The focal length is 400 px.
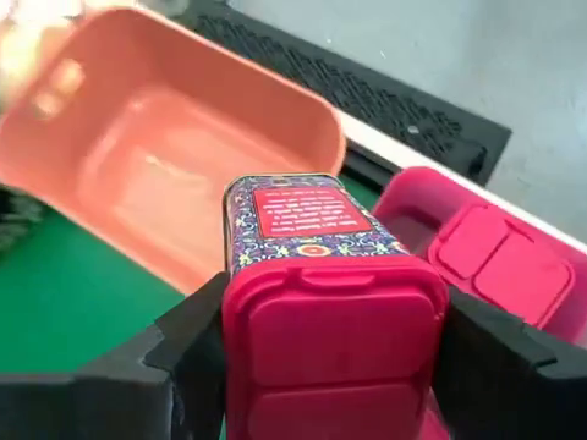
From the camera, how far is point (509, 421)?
0.211 ft

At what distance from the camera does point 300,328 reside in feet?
0.243

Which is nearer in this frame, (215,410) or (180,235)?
(215,410)

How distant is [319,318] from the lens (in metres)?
0.074

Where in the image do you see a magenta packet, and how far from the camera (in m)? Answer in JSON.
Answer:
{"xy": [325, 319], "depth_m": 0.074}

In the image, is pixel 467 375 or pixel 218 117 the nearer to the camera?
pixel 467 375

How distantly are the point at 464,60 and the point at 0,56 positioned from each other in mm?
1192

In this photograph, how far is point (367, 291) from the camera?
75mm

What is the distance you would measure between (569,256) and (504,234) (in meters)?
0.035

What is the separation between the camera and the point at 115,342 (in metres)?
0.289

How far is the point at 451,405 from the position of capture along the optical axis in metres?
0.082

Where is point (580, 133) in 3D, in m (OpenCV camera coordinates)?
(0.772, -0.233, 1.073)

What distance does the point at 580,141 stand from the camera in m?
1.065

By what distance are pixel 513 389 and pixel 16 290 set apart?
0.351 metres

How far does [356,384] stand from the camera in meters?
0.081

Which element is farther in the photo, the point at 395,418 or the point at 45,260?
the point at 45,260

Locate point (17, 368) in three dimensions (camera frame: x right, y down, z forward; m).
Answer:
(-0.206, 0.111, 0.288)

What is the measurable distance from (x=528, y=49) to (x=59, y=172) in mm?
1321
